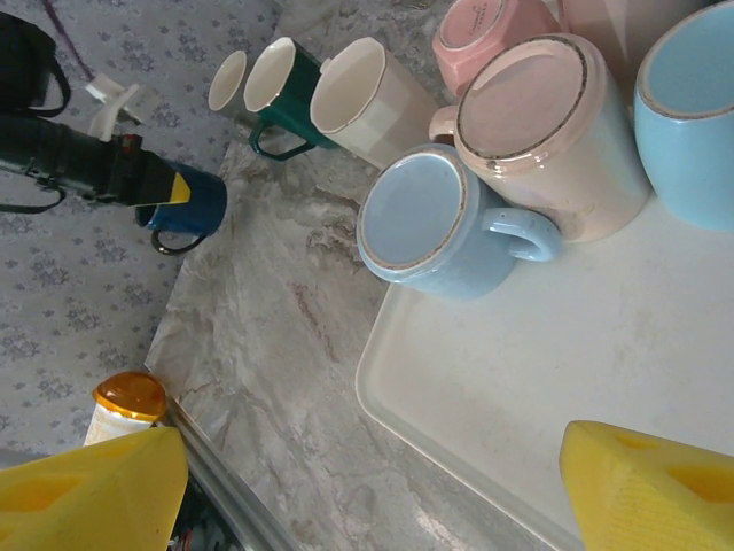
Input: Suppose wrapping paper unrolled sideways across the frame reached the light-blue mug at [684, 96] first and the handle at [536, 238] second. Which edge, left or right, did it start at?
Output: right
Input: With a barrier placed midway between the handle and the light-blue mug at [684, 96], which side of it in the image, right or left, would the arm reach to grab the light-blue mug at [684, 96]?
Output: right
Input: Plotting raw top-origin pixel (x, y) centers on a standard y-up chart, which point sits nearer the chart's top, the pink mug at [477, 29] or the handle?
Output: the handle
